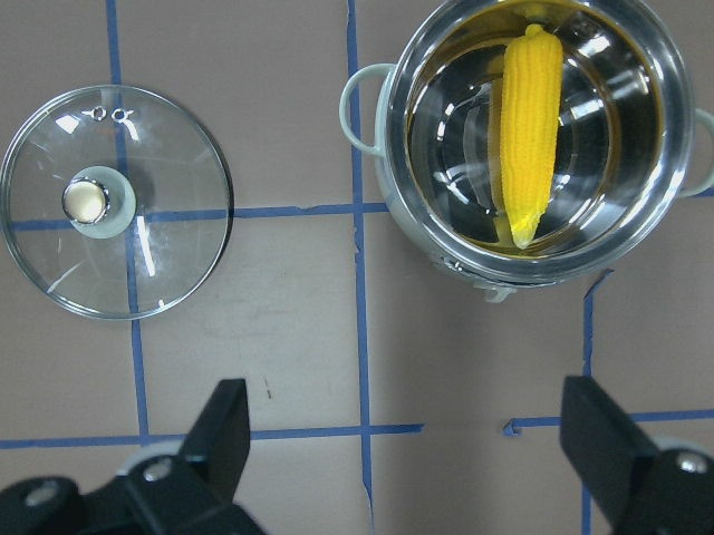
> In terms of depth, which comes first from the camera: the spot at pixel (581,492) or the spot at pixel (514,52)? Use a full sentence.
Checking the spot at pixel (581,492) against the spot at pixel (514,52), the one with less depth is the spot at pixel (514,52).
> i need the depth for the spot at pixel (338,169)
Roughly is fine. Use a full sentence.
The estimated depth of the spot at pixel (338,169) from the camera is 53 centimetres.
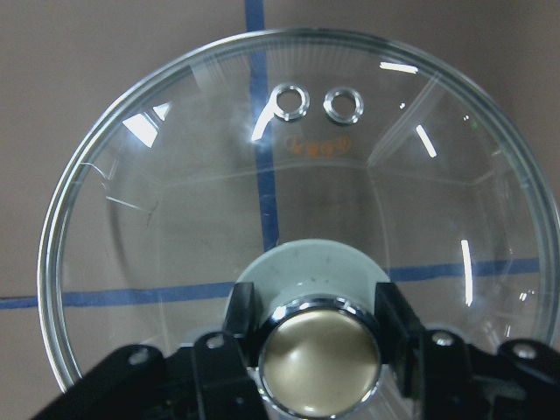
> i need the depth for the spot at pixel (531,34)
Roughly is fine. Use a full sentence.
The estimated depth of the spot at pixel (531,34) from the camera is 22 centimetres.
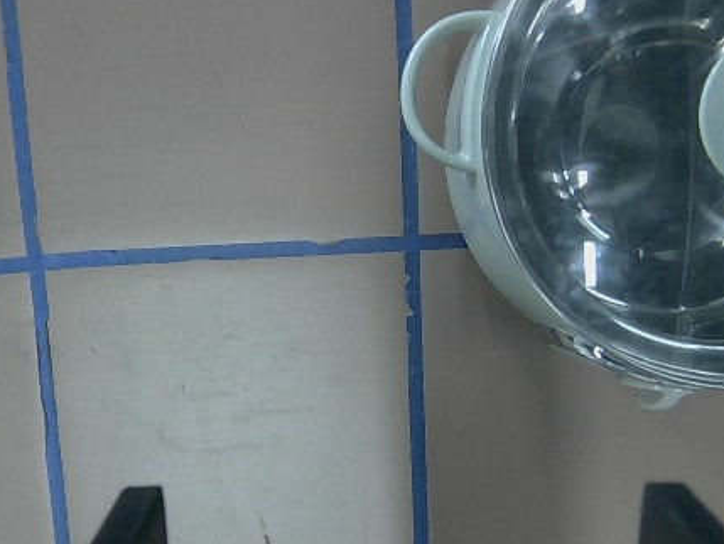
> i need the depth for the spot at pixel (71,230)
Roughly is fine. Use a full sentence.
The estimated depth of the spot at pixel (71,230) from the camera is 49 centimetres.
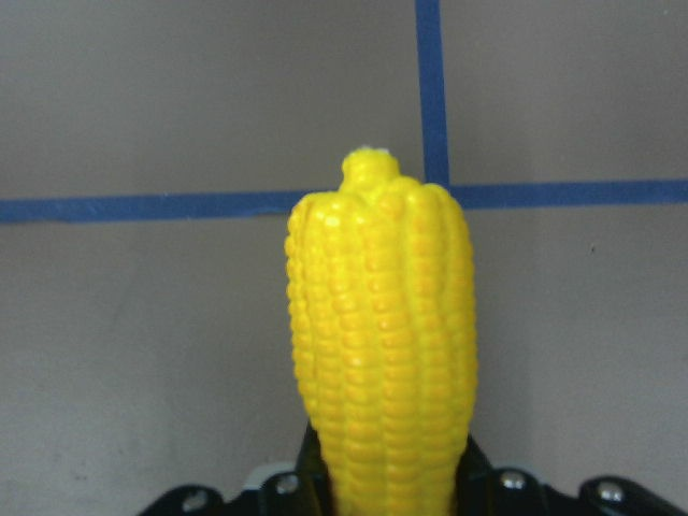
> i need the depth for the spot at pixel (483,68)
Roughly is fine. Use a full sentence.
The estimated depth of the spot at pixel (483,68) from the camera is 20 centimetres.
